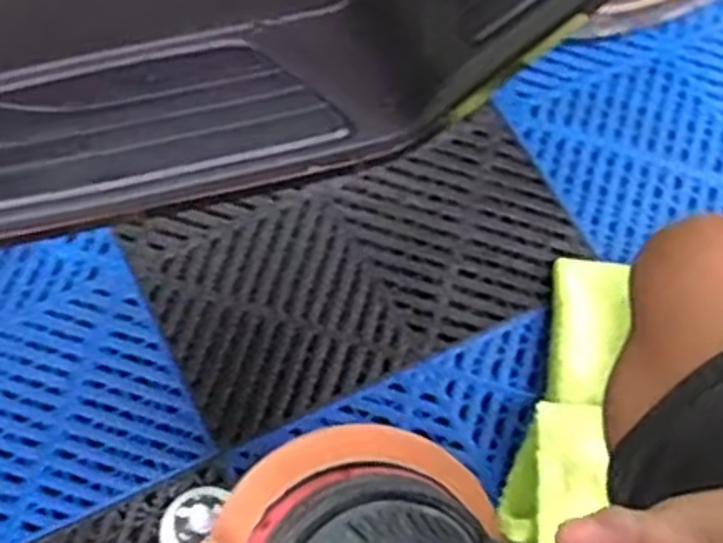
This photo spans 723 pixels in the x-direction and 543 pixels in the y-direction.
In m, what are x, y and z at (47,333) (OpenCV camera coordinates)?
(-0.286, 0.057, 0.828)

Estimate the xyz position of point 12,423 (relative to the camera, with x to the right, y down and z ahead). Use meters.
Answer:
(-0.306, 0.133, 0.786)

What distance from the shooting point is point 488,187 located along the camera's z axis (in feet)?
3.07

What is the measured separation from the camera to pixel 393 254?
892mm

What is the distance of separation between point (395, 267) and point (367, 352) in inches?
3.46

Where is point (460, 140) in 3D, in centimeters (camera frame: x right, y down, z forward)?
(9.5, -12.4, 96.2)

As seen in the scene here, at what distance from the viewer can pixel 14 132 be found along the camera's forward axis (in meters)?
0.58

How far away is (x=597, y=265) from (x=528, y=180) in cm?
12.1

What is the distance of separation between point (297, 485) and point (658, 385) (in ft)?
0.69

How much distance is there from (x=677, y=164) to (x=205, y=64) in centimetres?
54.0

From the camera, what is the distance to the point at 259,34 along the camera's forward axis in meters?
0.64

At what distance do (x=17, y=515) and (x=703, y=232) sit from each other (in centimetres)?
56.7

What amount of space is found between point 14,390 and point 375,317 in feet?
1.09

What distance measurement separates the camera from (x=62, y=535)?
739 millimetres

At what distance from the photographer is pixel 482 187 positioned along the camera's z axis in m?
0.94

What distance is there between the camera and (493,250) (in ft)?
2.95

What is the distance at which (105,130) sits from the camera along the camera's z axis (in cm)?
59.4

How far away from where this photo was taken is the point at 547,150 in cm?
95.5
